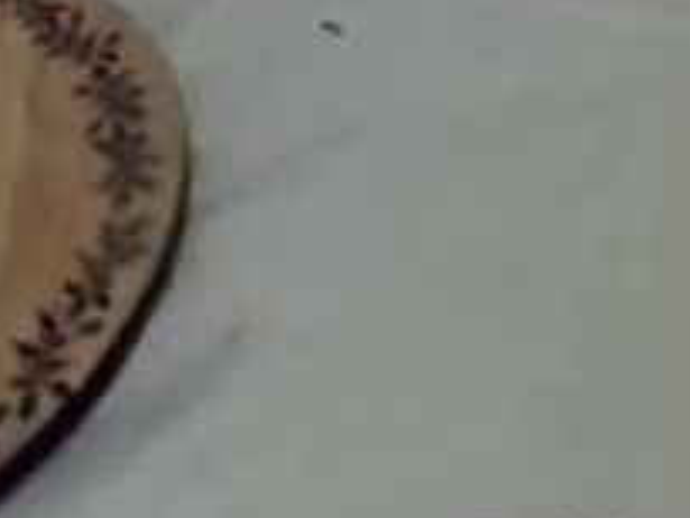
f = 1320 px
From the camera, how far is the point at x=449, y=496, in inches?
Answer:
12.5 in.
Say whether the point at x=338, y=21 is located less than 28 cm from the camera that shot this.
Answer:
No.
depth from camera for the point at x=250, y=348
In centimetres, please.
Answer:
35.5 cm.
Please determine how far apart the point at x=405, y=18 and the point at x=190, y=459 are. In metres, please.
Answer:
0.198 m.
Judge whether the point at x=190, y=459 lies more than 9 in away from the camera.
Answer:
Yes.
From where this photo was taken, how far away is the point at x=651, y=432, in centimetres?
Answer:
32.7 cm.
